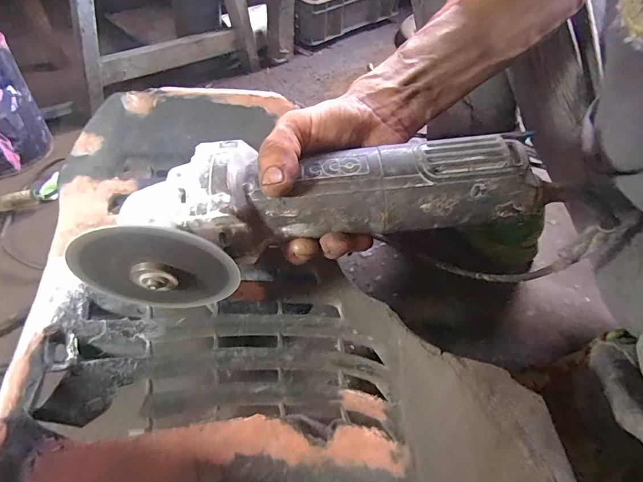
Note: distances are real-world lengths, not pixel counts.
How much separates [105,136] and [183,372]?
207mm

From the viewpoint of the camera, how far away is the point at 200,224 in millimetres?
239

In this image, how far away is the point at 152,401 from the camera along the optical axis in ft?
1.095

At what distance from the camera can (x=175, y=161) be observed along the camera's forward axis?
33.3cm

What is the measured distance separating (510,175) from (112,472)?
340 millimetres

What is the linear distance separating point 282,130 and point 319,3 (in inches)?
34.04

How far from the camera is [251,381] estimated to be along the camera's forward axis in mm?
360

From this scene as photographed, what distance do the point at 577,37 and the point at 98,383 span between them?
0.505m

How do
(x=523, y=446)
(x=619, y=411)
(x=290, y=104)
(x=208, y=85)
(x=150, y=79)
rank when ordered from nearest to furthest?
(x=523, y=446) → (x=619, y=411) → (x=290, y=104) → (x=150, y=79) → (x=208, y=85)

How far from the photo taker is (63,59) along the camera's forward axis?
37.65 inches

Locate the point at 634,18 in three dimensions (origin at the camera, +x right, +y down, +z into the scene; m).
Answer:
(0.169, -0.121, 0.224)

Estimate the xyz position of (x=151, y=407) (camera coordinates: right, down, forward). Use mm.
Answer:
(-139, 134, 333)

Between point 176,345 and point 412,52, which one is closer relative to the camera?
point 412,52

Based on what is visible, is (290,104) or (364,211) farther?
(290,104)

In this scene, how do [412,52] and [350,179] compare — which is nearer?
[350,179]

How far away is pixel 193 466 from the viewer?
1.098ft

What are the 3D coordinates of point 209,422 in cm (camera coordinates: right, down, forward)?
(-9.4, 15.0, 34.6)

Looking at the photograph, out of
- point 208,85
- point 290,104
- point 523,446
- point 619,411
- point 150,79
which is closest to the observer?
point 523,446

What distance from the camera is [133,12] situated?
1.111 meters

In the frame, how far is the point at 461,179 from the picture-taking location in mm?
238

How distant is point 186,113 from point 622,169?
31.7cm

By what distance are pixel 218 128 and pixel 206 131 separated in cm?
1.1

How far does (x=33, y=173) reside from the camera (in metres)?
0.655
